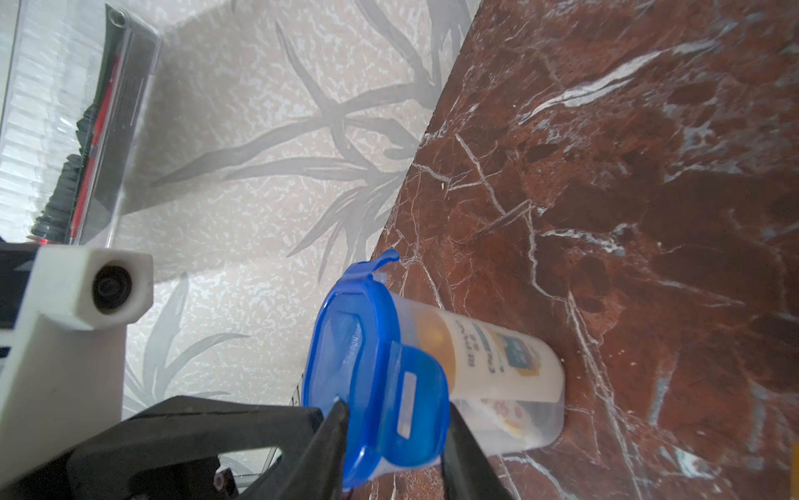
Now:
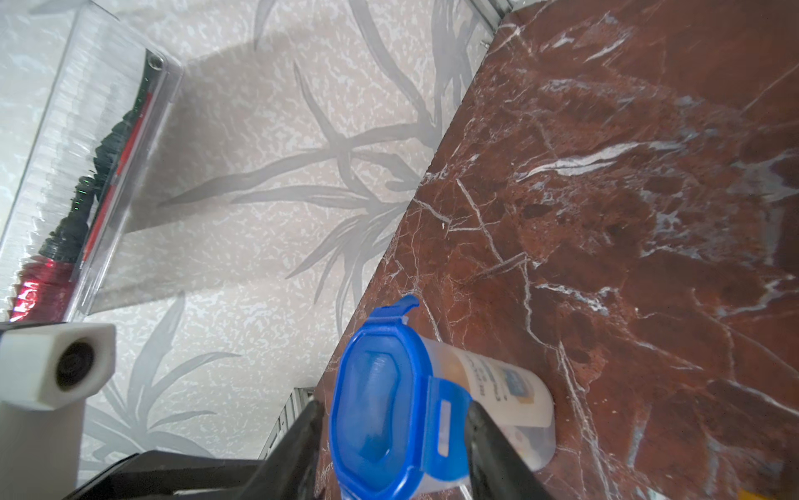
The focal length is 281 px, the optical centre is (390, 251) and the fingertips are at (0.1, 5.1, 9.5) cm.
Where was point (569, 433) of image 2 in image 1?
[580, 392]
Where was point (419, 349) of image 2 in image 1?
[386, 308]
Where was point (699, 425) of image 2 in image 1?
[740, 371]
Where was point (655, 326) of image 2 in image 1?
[682, 260]
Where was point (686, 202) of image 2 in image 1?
[721, 108]
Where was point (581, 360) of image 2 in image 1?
[594, 309]
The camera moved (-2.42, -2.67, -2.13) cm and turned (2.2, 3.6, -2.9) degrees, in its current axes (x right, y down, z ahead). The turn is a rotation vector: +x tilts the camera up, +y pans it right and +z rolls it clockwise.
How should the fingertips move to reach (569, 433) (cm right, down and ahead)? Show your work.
In image 1: (580, 392)
Lens distortion: small, but non-square pixels can throw off triangulation
Estimated depth ≈ 19.8 cm
Right of the camera ≈ 12.7 cm
Down from the camera ≈ 12.0 cm
From the fingertips = (right, down, depth) − fingertips = (12.7, 12.0, 19.8) − (0.1, 5.1, 9.5) = (12.6, 6.9, 10.3) cm
Would closing now pinch that exact spot? no
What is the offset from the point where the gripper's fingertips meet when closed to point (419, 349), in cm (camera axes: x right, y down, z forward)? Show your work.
In image 1: (386, 308)
Lens distortion: small
Without the rotation = (386, 308) rotated by (-2.2, -3.6, 2.9) degrees = (365, 319)
Parallax in x = 365 − 419 = -54 px
Pixels from centre = 365 − 390 = -25 px
Depth = (focal length × move right − pixels from centre × move ahead) ÷ parallax = (281 × (-2.42) − (-25) × (-2.13)) ÷ (-54) = (-680.02 − 53.25) ÷ (-54) = -733.27 ÷ (-54) = 13.6 cm
Right of the camera ≈ 1.4 cm
Down from the camera ≈ 4.4 cm
From the fingertips = (right, down, depth) − fingertips = (1.4, 4.4, 13.6) − (0.1, 5.1, 9.5) = (1.3, -0.7, 4.1) cm
Would closing now pinch that exact spot? no
